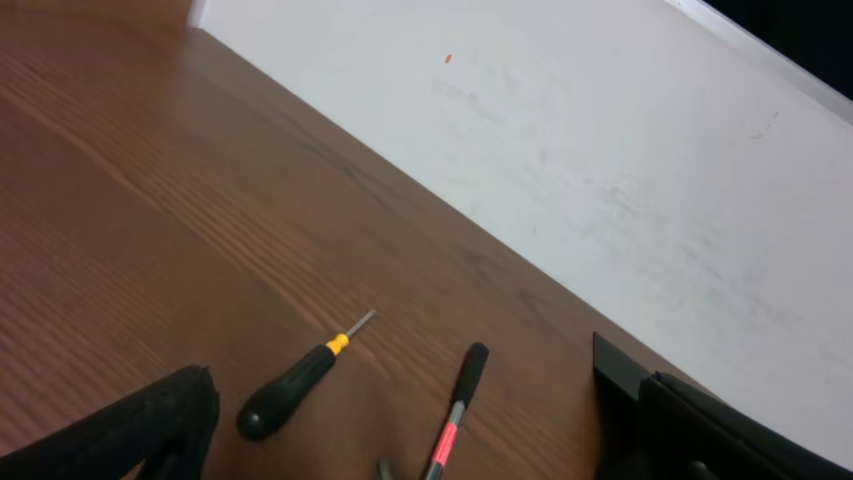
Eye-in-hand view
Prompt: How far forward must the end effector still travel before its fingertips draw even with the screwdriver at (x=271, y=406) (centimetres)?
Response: Approximately 10.5 centimetres.

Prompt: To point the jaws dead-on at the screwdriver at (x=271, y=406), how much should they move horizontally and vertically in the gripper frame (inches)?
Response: Left 3.5 inches, down 4.6 inches.

